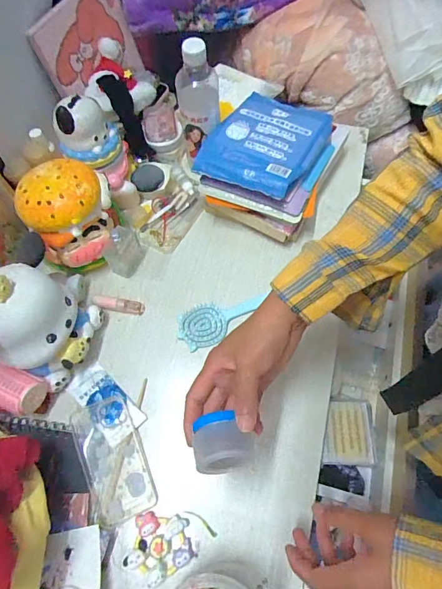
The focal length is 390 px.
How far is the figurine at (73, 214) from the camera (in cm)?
58.0
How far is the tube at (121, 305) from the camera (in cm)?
60.2
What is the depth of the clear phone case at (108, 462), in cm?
51.5
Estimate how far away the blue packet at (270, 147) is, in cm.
61.1
